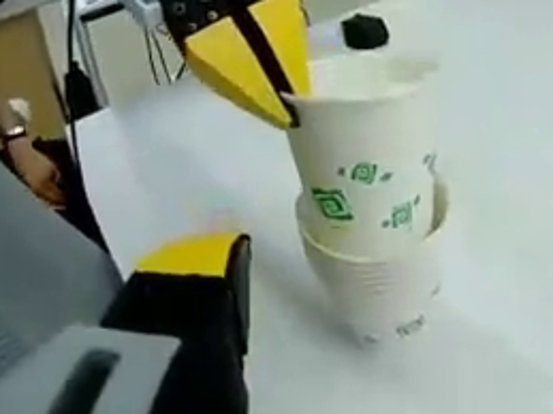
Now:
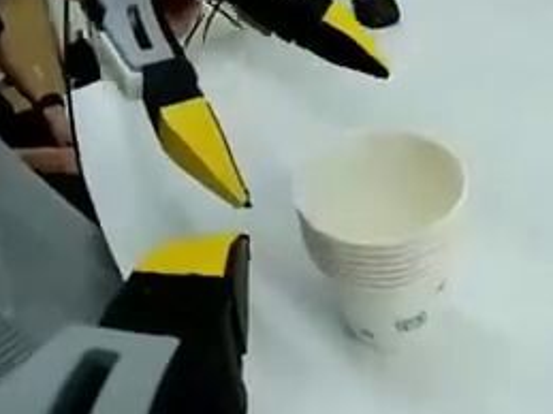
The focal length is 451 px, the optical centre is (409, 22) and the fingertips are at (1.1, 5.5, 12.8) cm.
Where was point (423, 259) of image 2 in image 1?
[418, 264]
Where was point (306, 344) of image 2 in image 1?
[307, 347]
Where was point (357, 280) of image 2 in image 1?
[356, 285]
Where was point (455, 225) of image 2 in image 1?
[449, 230]
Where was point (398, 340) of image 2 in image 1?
[397, 344]
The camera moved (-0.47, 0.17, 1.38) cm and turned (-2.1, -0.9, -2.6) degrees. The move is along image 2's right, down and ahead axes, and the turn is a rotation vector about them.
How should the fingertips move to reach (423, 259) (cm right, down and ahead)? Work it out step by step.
Same point in image 1: (418, 264)
Lens distortion: too large to triangulate
Depth by eye ≈ 16.5 cm
Right of the camera ≈ 0.6 cm
Down from the camera ≈ 9.6 cm
From the fingertips = (right, down, depth) - fingertips = (0.6, 9.6, 16.5) - (1.1, 5.5, 12.8) = (-0.5, 4.1, 3.7) cm
Would closing now pinch that exact spot? no
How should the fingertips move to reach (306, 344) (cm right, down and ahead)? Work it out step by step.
Same point in image 1: (307, 347)
Lens distortion: too large to triangulate
Depth by eye ≈ 20.3 cm
Right of the camera ≈ -5.9 cm
Down from the camera ≈ 18.3 cm
From the fingertips = (right, down, depth) - fingertips = (-5.9, 18.3, 20.3) - (1.1, 5.5, 12.8) = (-7.0, 12.8, 7.5) cm
Would closing now pinch that exact spot? no
